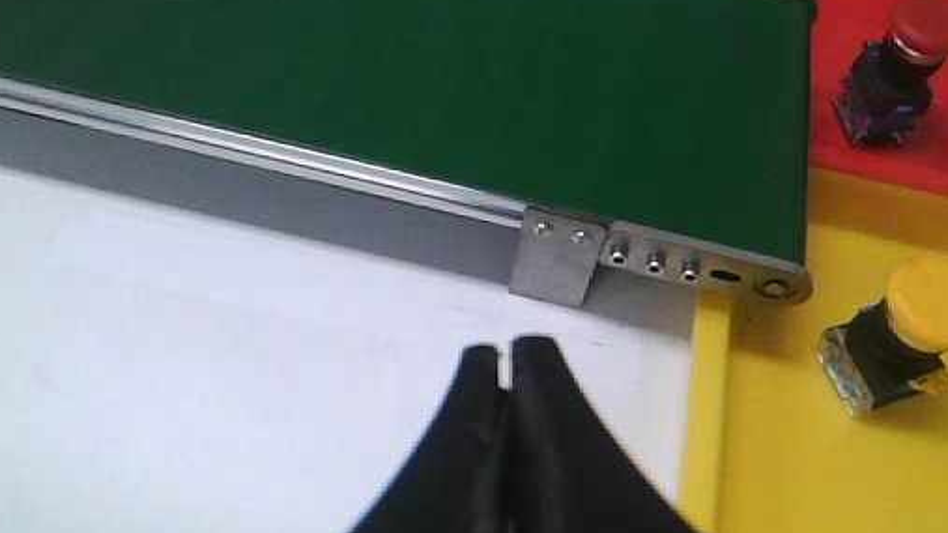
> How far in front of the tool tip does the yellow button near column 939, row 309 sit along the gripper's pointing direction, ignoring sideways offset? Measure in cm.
20.6
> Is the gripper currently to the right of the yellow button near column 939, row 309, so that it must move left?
no
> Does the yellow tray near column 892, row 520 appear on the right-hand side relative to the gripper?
yes
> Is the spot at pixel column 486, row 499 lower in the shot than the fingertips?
yes
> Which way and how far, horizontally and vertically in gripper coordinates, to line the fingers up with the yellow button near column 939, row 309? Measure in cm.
right by 15.7, then down by 10.1
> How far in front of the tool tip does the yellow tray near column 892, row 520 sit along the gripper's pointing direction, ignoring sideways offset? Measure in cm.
19.9
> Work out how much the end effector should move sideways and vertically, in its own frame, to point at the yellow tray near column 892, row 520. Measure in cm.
right by 15.1, then down by 19.2
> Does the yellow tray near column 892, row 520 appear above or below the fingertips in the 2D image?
below
